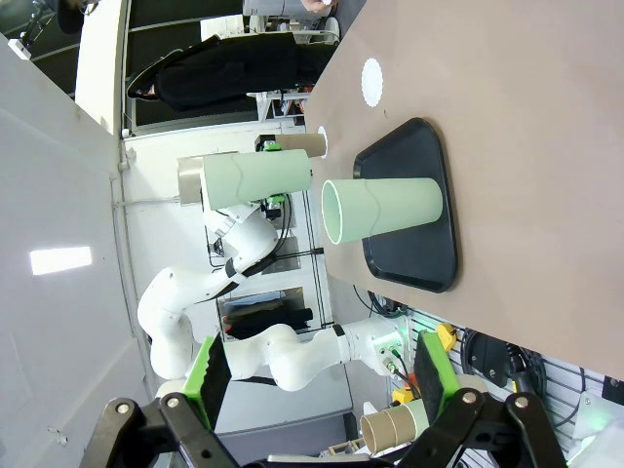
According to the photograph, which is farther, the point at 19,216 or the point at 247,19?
the point at 247,19

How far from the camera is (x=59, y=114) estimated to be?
233.7cm

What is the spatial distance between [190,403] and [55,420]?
2.669m

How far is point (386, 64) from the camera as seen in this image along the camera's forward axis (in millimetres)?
563

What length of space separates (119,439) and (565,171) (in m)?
0.368

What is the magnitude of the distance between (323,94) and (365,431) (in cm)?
85.0

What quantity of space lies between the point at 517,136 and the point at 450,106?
0.410 feet

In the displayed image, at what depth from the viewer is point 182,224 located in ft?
13.328

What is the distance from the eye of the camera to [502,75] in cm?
31.9

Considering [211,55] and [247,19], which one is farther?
[247,19]

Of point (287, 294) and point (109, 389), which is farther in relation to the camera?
point (287, 294)

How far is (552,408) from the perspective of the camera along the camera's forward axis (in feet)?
1.470

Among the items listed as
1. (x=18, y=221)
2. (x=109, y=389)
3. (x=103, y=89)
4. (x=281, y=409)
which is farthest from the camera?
(x=281, y=409)

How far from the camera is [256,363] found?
898mm

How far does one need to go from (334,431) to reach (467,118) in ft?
16.681

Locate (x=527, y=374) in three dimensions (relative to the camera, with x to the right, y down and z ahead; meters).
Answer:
(0.337, 0.209, 0.463)

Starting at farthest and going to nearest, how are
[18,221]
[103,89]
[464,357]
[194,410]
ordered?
[103,89], [18,221], [464,357], [194,410]

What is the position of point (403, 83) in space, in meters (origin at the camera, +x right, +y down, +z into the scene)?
(0.143, -0.257, 0.523)

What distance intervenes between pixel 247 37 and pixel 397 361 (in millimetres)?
2159

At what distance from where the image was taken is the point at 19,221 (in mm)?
1771

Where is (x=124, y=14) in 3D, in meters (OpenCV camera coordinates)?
(-2.491, -2.986, 3.480)

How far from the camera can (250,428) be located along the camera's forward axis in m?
4.396

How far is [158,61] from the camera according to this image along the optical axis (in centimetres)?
215.6
